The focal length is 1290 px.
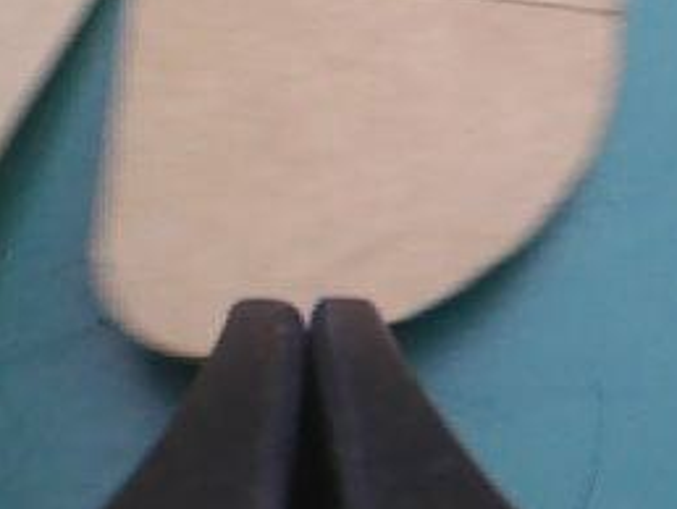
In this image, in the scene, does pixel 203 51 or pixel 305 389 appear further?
pixel 203 51

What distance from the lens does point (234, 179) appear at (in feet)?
0.774

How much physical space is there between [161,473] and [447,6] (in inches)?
6.98

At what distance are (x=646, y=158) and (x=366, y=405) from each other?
0.161 meters

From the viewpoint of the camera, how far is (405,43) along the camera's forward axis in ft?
0.814

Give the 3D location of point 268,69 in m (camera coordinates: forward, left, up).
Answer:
(0.245, 0.013, 0.035)

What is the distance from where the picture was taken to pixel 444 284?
0.231m

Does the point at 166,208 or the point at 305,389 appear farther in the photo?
the point at 166,208

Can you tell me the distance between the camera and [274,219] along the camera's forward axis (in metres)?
0.234

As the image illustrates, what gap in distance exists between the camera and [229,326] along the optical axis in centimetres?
11.2

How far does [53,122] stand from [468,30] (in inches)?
3.23

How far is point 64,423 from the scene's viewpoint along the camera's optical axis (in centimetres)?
22.7

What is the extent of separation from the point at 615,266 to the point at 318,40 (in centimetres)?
6.9

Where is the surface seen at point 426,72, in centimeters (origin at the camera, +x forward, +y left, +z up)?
(24.7, -1.7, 3.5)

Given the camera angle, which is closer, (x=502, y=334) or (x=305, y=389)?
(x=305, y=389)

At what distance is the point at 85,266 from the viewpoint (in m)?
0.236

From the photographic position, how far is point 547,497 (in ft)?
0.741

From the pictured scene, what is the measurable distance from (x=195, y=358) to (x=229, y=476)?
139 millimetres

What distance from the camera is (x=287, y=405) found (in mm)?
99

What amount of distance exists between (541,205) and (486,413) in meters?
0.038

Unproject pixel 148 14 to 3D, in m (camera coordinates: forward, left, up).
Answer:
(0.247, 0.037, 0.046)
